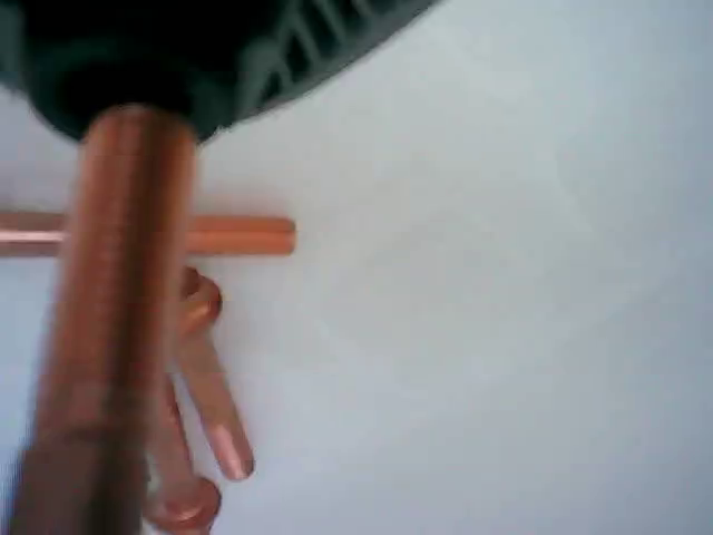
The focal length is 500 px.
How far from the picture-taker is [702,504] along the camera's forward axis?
19.0 centimetres

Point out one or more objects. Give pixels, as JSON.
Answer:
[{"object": "black sleeve", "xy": [106, 61]}]
